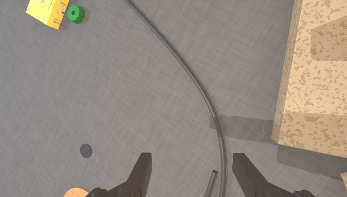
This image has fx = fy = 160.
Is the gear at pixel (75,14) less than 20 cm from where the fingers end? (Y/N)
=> N
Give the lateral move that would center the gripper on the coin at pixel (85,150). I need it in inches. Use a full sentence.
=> The horizontal offset in the image from the tool tip to the coin at pixel (85,150) is 6.9 in to the left.
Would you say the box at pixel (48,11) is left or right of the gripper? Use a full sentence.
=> Relative to the end effector, the box at pixel (48,11) falls on the left.
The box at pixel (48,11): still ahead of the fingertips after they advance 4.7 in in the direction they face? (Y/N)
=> Y
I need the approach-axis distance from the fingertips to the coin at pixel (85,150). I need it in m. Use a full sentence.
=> Depth-wise, along the approach, the coin at pixel (85,150) lies in front of the fingers by 0.141 m.
